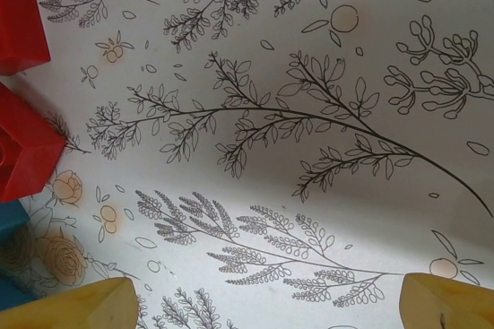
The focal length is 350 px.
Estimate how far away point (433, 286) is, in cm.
8.0
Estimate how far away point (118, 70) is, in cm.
14.8
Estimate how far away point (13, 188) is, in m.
0.15
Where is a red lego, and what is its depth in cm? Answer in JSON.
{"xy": [17, 145], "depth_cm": 14.6}
